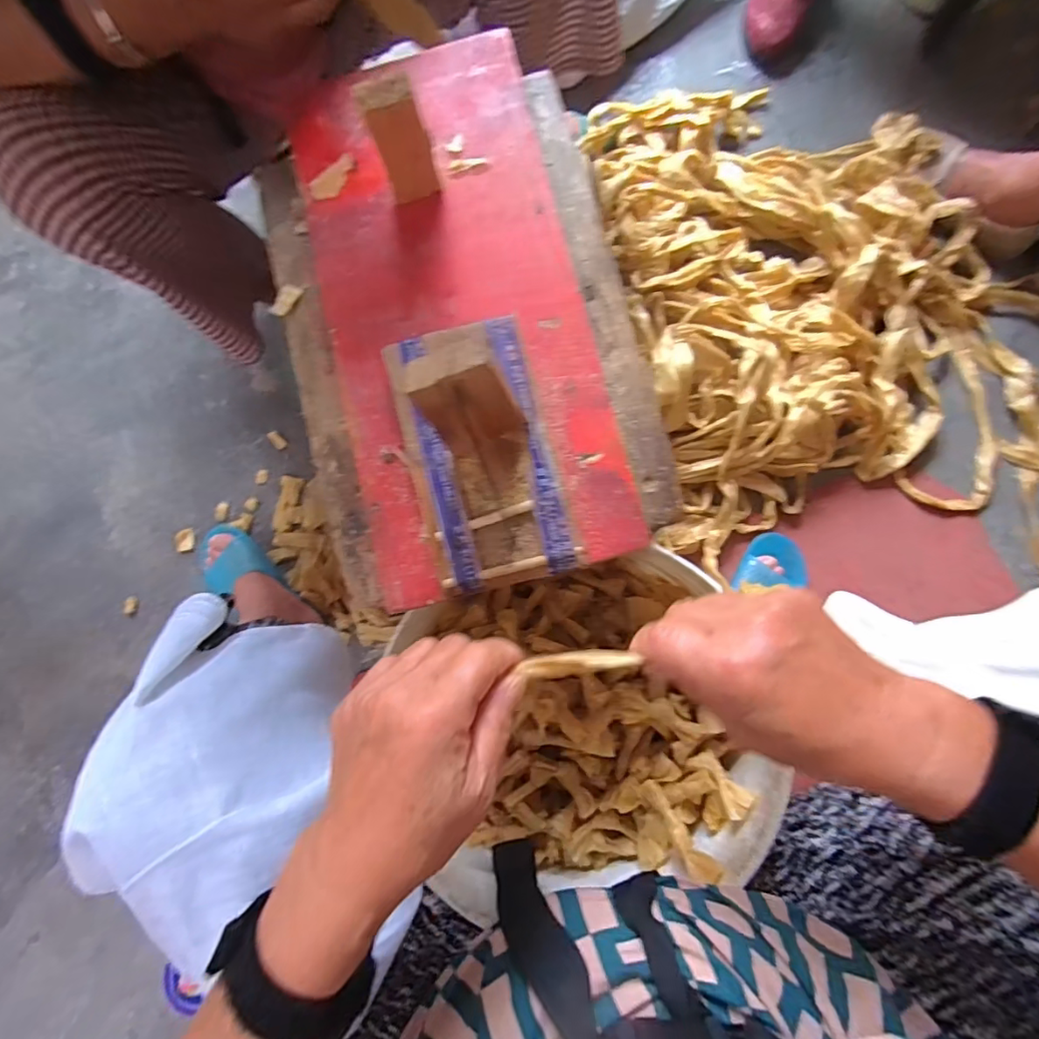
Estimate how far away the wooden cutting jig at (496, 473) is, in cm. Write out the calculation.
Endpoints: (447, 329), (518, 580)
Actual size ≈ 14.2 cm
Size in pixels = √((518 − 447)² + (580 − 329)²) = 261 px
Focal length ≈ 540 px
Depth = focal length × actual size / size in pixels = 540 × 14.2 / 261 = 29.4 cm
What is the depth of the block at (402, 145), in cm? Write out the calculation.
Endpoints: (376, 73), (420, 200)
Actual size ≈ 8.2 cm
Size in pixels = √((420 − 376)² + (200 − 73)²) = 134 px
Depth = focal length × actual size / size in pixels = 540 × 8.2 / 134 = 33.0 cm
